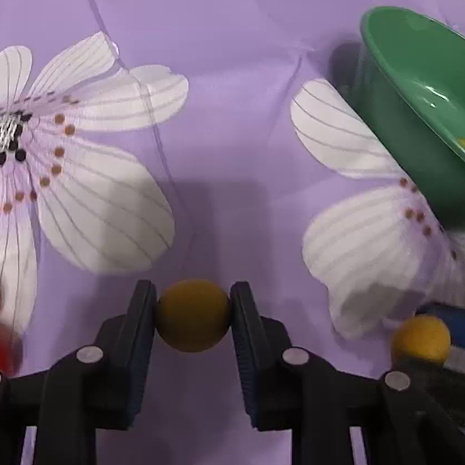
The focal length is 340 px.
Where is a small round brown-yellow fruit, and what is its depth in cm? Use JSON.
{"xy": [193, 323], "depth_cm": 10.3}
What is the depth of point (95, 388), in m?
0.069
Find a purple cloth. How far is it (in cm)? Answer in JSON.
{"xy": [141, 11], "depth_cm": 28.3}
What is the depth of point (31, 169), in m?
0.174
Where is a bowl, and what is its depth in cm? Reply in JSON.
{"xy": [411, 110], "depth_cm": 15.3}
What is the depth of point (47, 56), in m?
0.236
